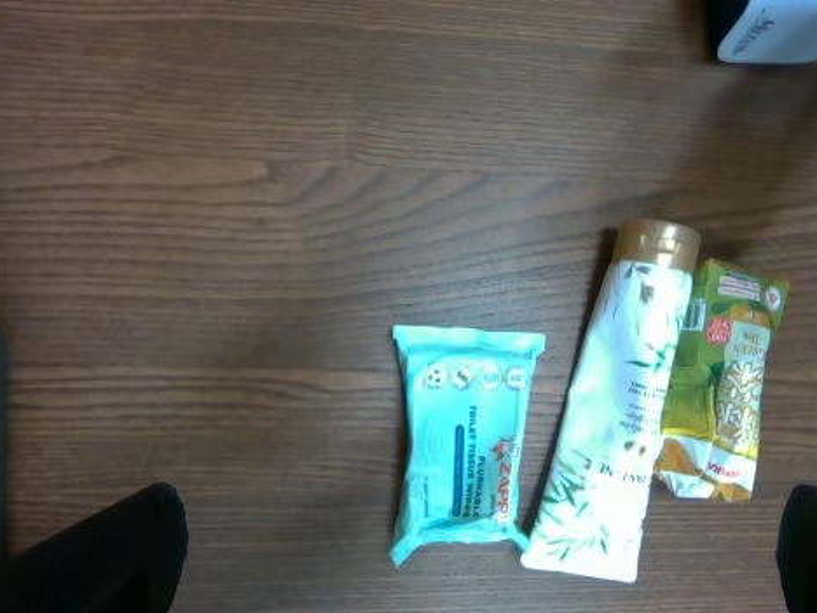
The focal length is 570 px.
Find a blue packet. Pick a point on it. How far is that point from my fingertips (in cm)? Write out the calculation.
Where the fingertips would meet: at (467, 516), depth ~ 9.5 cm
Blue packet: at (466, 367), depth ~ 31.8 cm
Forward = object depth - fingertip depth = 31.8 - 9.5 = 22.3 cm
Right of the fingertips ~ -0.3 cm
Down from the fingertips ~ -0.5 cm
Total distance = sqrt(forward**2 + right**2 + down**2) = sqrt(22.3**2 + (-0.3)**2 + (-0.5)**2) = 22.3 cm
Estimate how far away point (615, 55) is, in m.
0.38
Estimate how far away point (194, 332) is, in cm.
32.2
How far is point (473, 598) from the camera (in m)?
0.33
